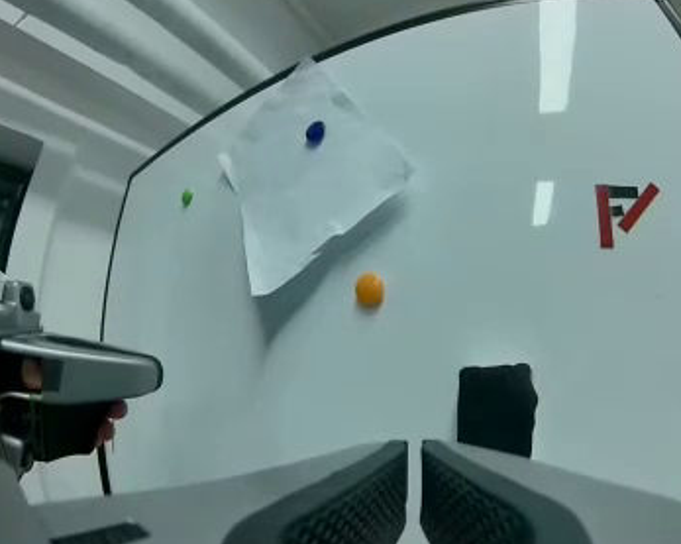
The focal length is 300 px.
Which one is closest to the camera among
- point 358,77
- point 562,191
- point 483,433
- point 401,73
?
point 483,433

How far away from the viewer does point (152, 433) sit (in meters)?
0.484

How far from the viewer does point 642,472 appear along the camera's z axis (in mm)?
118

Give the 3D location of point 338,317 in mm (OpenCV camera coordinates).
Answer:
(-3, 45, 299)

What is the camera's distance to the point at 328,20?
1735mm

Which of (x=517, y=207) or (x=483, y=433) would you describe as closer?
(x=483, y=433)

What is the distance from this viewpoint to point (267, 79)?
1.628ft

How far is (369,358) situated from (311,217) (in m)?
0.170

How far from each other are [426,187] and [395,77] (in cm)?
17.4

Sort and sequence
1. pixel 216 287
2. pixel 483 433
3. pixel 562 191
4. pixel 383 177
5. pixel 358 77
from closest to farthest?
pixel 483 433
pixel 562 191
pixel 383 177
pixel 358 77
pixel 216 287

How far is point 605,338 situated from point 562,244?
83 mm

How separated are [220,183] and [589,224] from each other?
508mm

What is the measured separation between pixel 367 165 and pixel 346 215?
6.1 cm

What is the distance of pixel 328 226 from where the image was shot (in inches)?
12.30

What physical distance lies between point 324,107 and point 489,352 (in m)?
0.367

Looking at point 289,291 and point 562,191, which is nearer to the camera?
point 562,191

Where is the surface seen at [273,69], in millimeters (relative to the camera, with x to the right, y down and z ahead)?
(-396, -1080, 1470)

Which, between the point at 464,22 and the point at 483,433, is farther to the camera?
the point at 464,22

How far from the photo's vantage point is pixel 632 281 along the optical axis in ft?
0.513

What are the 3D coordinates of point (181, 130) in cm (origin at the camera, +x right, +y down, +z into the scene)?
(-62.3, -53.6, 107.0)

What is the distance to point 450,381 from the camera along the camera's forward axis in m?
0.223

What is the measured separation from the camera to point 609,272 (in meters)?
0.169

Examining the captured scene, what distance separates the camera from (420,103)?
0.304 meters
